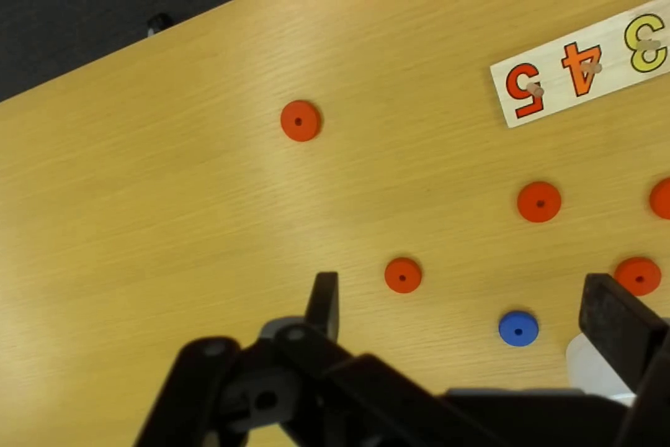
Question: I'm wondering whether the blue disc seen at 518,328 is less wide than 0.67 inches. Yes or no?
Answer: no

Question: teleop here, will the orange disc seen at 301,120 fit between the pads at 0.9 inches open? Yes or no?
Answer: no

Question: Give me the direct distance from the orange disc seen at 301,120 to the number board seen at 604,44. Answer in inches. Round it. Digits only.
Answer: 10

